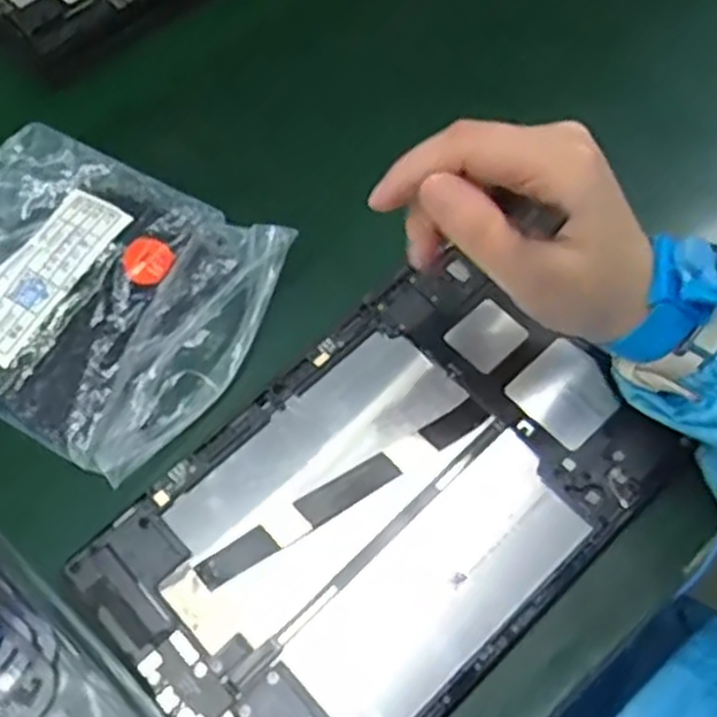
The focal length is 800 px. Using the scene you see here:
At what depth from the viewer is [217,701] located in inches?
12.15

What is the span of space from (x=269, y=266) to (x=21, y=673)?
8.20 inches

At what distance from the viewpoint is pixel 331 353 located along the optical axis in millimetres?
373

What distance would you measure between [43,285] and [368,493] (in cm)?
19.2

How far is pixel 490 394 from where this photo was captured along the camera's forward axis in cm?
36.1

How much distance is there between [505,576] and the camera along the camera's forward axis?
32.8 centimetres

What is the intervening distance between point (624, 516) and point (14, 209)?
33.0 cm

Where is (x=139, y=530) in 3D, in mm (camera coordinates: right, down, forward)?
(-93, 73, 338)

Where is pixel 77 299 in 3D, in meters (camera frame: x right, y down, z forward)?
(-0.138, -0.029, 0.394)

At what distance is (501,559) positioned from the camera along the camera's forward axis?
1.088 feet

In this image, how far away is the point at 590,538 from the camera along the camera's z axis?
0.331 metres

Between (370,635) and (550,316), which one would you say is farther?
(370,635)

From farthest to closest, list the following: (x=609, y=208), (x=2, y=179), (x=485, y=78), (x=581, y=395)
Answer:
(x=485, y=78) → (x=2, y=179) → (x=581, y=395) → (x=609, y=208)

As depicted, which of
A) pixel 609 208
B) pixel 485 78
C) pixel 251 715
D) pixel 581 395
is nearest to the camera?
pixel 609 208

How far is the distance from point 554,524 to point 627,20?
0.609 m

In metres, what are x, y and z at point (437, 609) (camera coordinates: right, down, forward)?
(0.032, 0.101, 0.322)

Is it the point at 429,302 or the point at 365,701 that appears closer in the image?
the point at 365,701

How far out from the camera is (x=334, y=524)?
33.8 cm

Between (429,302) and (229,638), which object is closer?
(229,638)

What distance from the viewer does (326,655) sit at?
1.040 feet

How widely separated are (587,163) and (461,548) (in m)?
0.161

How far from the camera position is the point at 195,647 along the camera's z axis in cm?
31.9

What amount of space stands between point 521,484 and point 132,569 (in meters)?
0.167
